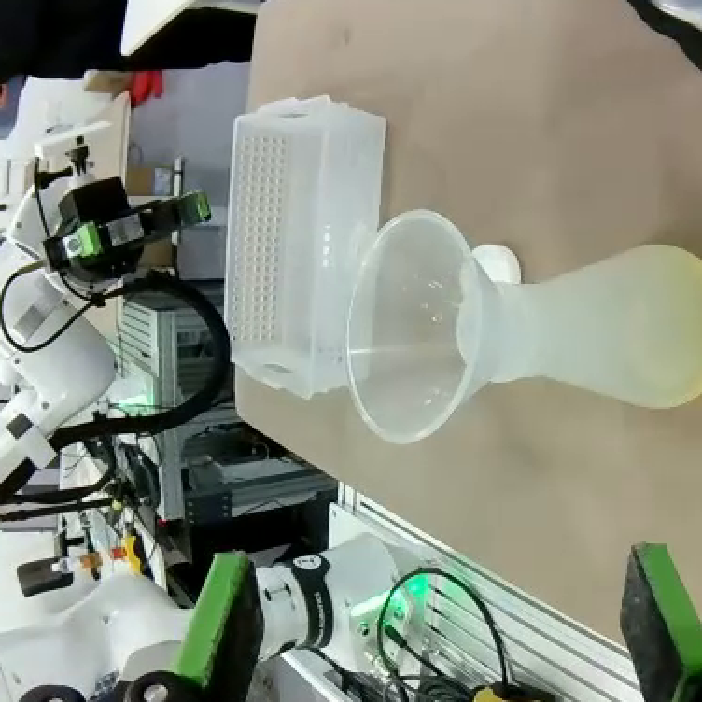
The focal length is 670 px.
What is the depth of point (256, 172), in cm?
74.8
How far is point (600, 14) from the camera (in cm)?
42.8
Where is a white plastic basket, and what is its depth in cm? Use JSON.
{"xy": [282, 180], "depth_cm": 76.7}
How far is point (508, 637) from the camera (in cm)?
75.8
